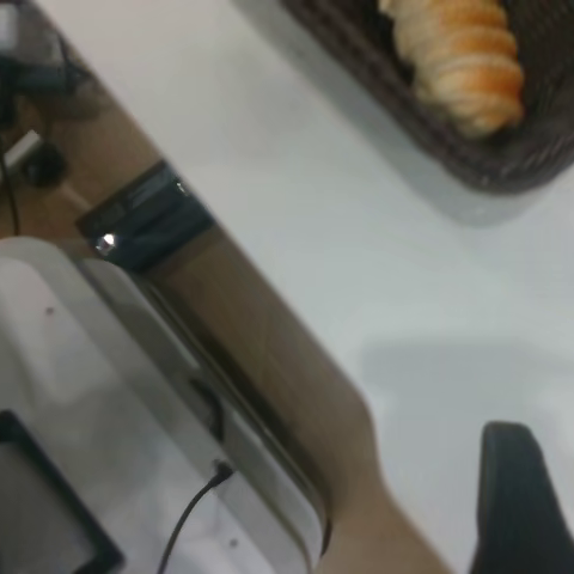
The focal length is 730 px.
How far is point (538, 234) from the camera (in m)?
0.42
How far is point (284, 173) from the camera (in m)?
0.43
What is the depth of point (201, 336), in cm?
130.7
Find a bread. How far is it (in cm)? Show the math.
Location: (458, 55)
Edges: (414, 75), (513, 36)
Size in the image = √((513 - 414)² + (75 - 36)²) = 106 px
Actual size ≈ 5.6 cm
Depth = focal length · actual size / size in the image = 730 · 5.6 / 106 = 38.6 cm
